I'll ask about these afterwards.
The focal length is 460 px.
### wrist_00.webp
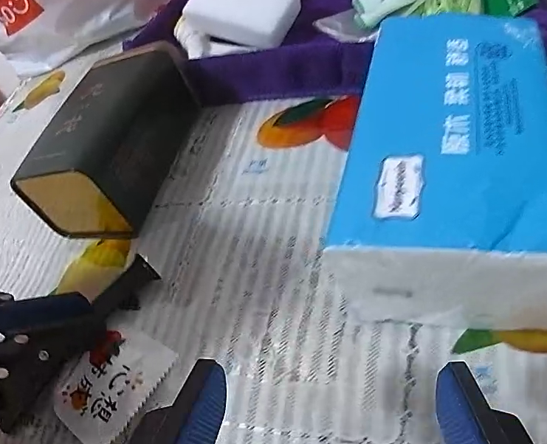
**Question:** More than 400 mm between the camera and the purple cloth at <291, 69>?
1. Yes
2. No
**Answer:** 2. No

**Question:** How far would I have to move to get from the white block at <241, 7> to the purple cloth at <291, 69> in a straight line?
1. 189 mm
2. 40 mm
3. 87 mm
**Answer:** 3. 87 mm

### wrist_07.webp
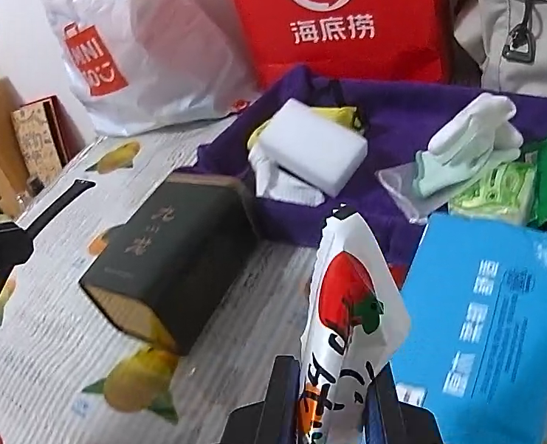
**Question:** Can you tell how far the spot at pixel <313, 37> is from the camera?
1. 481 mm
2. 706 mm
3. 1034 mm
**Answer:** 1. 481 mm

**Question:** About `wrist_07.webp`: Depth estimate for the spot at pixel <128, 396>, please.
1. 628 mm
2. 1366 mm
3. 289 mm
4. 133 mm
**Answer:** 3. 289 mm

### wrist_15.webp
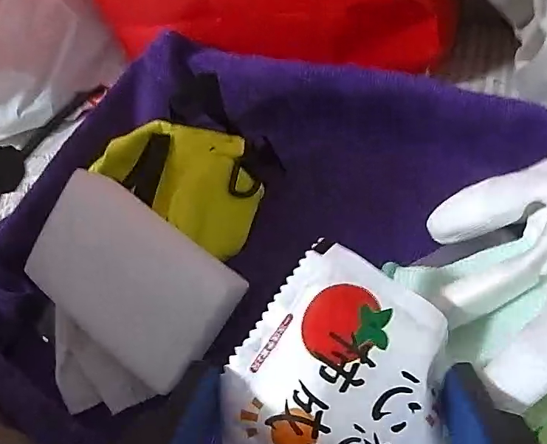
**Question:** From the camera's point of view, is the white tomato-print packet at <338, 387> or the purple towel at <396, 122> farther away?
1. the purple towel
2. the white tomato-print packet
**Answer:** 1. the purple towel

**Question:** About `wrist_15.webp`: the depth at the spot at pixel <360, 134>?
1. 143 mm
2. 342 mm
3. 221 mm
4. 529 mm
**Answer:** 3. 221 mm

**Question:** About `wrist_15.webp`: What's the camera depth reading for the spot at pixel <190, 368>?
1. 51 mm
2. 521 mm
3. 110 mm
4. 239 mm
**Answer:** 3. 110 mm

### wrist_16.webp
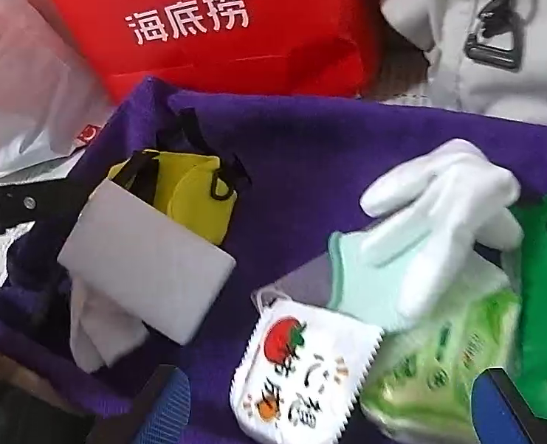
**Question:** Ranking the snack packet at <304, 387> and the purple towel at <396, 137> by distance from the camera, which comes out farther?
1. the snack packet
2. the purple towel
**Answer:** 2. the purple towel

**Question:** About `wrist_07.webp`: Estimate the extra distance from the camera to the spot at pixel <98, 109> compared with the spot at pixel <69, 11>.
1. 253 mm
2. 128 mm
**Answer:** 2. 128 mm

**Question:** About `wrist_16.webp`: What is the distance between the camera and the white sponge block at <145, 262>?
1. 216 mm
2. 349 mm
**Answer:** 1. 216 mm

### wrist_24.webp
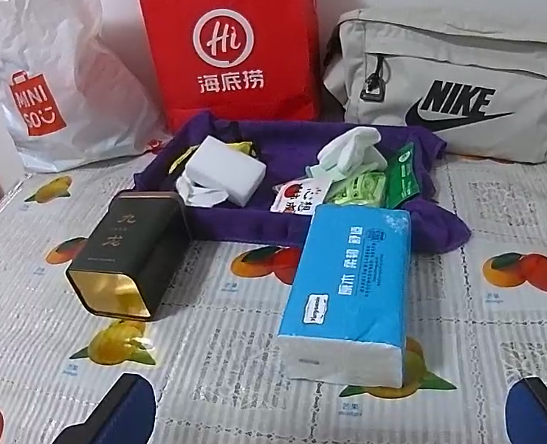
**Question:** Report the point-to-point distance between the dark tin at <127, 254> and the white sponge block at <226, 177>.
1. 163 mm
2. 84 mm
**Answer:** 1. 163 mm

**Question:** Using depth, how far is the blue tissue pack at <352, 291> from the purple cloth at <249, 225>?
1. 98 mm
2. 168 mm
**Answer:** 2. 168 mm

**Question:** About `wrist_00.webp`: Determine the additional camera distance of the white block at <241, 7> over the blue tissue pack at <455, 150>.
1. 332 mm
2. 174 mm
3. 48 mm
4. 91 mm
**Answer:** 2. 174 mm

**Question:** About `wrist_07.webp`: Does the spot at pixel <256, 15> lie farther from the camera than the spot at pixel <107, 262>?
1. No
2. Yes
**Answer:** 2. Yes

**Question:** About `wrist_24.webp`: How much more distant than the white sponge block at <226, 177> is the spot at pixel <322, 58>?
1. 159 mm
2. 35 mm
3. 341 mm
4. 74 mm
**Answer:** 1. 159 mm

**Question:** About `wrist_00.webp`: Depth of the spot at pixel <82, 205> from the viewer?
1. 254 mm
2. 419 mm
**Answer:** 1. 254 mm

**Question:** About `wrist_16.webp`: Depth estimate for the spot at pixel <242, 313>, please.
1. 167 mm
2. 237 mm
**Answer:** 2. 237 mm

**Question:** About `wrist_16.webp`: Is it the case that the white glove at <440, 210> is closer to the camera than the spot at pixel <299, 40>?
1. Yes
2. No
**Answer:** 1. Yes

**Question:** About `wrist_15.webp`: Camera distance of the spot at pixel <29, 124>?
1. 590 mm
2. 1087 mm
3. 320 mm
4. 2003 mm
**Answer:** 3. 320 mm

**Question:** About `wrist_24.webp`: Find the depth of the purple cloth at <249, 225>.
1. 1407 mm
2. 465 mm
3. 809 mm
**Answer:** 2. 465 mm

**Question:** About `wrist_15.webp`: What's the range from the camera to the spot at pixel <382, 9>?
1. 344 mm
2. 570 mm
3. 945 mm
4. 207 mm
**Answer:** 4. 207 mm

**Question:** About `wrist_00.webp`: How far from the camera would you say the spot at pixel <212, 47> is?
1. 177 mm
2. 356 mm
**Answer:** 2. 356 mm

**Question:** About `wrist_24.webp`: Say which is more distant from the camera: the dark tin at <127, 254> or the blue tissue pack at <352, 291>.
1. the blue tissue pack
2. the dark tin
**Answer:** 2. the dark tin

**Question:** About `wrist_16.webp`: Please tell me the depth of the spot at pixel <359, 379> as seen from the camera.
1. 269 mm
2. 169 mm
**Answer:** 2. 169 mm

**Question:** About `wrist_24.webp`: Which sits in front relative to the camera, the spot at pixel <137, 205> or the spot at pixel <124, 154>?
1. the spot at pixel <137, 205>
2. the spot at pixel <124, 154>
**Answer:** 1. the spot at pixel <137, 205>

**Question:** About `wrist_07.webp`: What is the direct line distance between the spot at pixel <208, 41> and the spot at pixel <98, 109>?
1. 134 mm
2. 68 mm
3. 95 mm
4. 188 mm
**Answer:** 4. 188 mm

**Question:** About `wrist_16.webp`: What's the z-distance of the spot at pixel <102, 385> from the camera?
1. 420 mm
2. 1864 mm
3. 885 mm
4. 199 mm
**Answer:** 4. 199 mm

